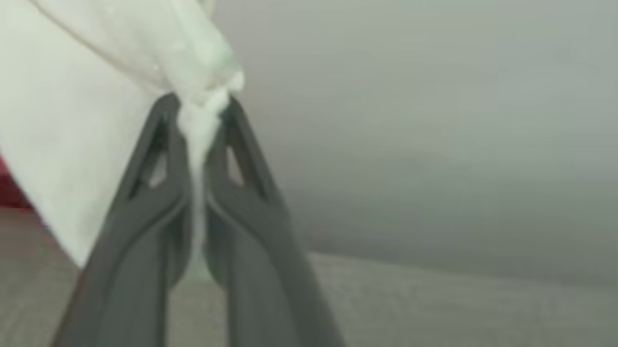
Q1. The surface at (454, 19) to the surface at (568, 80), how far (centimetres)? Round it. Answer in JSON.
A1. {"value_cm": 7}

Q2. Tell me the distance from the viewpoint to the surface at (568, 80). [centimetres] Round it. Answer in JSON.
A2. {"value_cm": 32}

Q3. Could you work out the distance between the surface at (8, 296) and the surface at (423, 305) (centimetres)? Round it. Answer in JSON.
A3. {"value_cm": 16}

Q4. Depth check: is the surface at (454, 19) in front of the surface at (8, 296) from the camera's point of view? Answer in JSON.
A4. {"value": false}

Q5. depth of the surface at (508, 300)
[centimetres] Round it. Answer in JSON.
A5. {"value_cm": 25}

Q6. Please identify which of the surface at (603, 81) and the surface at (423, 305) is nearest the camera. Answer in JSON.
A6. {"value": "surface at (423, 305)"}

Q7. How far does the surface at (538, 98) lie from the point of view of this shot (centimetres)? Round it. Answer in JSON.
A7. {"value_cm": 33}

